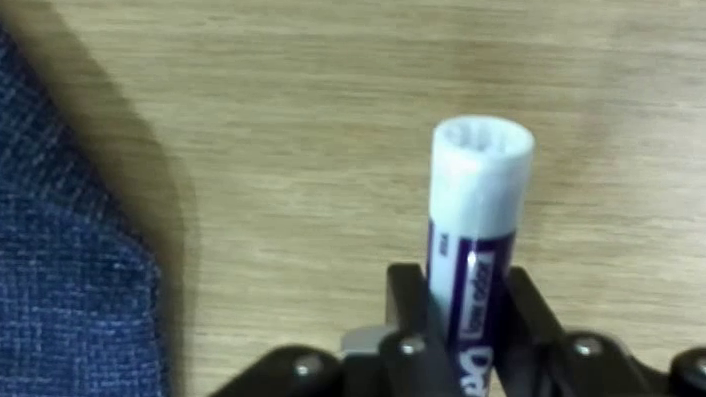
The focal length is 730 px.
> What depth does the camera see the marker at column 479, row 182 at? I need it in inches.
5.4 in
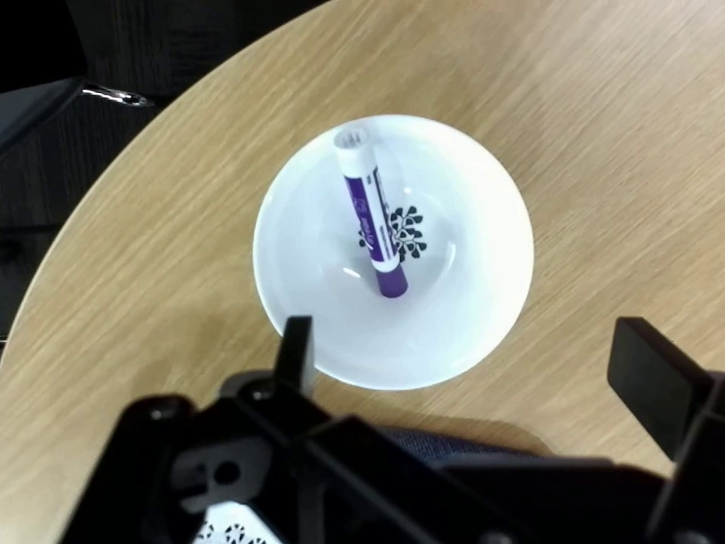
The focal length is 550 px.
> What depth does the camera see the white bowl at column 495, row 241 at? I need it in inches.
12.0 in
